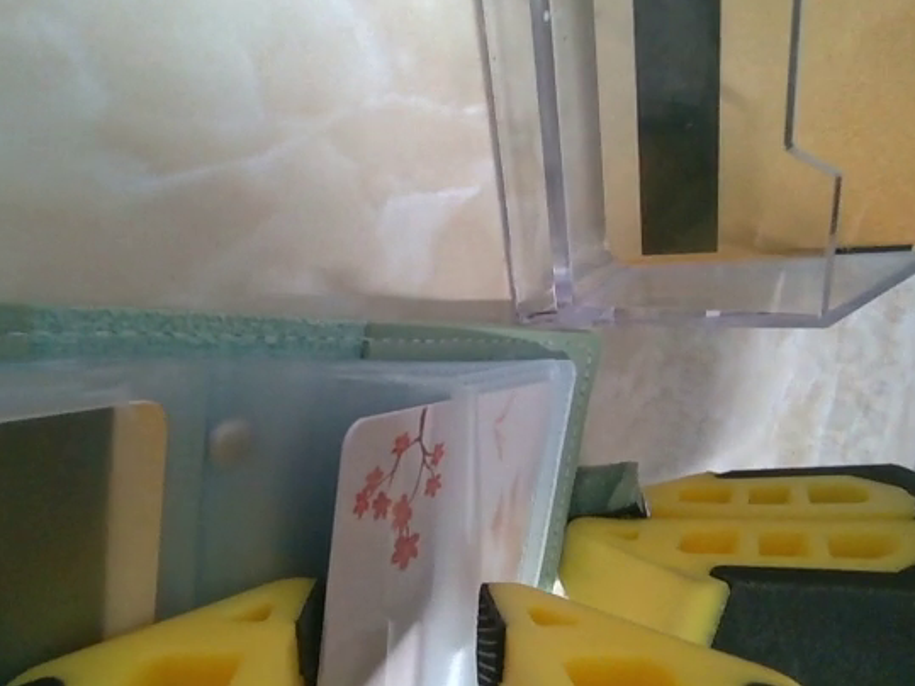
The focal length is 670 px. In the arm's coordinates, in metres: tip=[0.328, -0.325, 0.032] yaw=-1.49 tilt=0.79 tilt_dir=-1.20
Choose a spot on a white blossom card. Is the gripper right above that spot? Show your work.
White blossom card: at (433, 483)
Where the gripper would land: (401, 612)
Gap right in the image: about 0.006 m
Gap up in the image: about 0.019 m
Image right, in the arm's axes = (cos(yaw), sin(yaw)) = (cos(-1.49), sin(-1.49)) = (0.081, -0.997)
Image up, in the arm's axes = (-sin(yaw), cos(yaw)) = (0.997, 0.081)
Move = gap right * image right + gap up * image up = 0.006 * (0.081, -0.997) + 0.019 * (0.997, 0.081) = (0.019, -0.004) m
New position = tip + move = (0.328, -0.325) + (0.019, -0.004) = (0.347, -0.329) m
Length of the move = sqrt(0.019^2 + (-0.004)^2) = 0.019 m
Lined up (within 0.02 m)? 0.019 < 0.02, so yes
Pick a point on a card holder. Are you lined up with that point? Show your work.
Card holder: at (204, 333)
Where the gripper would land: (401, 612)
Gap right in the image: about -0.020 m
Gap up in the image: about 0.041 m
Image right, in the arm's axes = (cos(yaw), sin(yaw)) = (cos(-1.49), sin(-1.49)) = (0.081, -0.997)
Image up, in the arm's axes = (-sin(yaw), cos(yaw)) = (0.997, 0.081)
Move = gap right * image right + gap up * image up = -0.020 * (0.081, -0.997) + 0.041 * (0.997, 0.081) = (0.039, 0.023) m
New position = tip + move = (0.328, -0.325) + (0.039, 0.023) = (0.367, -0.302) m
Length of the move = sqrt(0.039^2 + 0.023^2) = 0.045 m
Lined up (within 0.02 m)? 0.045 >= 0.02, so no
